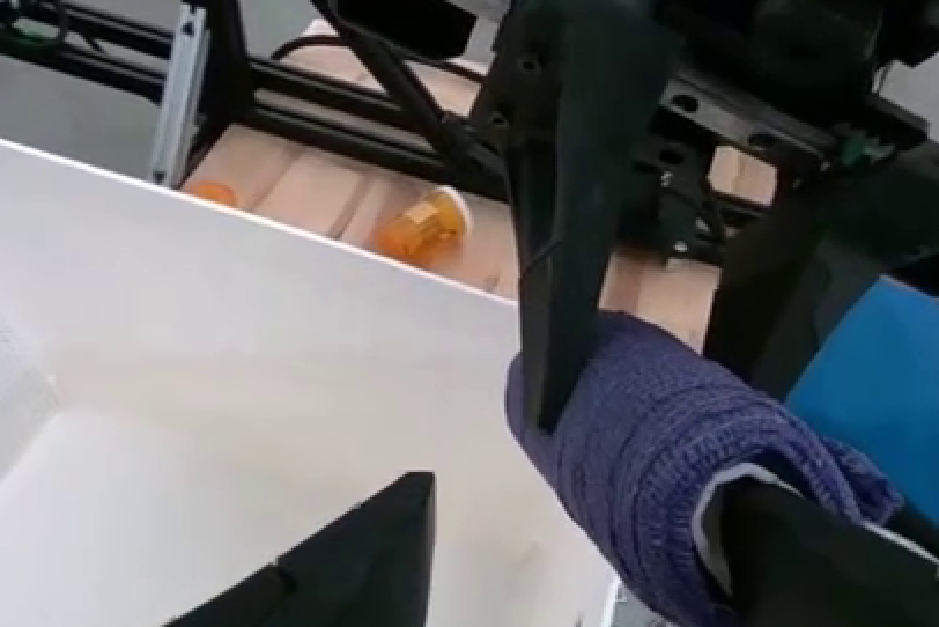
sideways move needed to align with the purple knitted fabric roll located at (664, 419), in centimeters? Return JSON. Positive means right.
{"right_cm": 1.4}
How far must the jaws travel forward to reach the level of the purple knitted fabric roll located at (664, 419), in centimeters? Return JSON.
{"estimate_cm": 1.2}
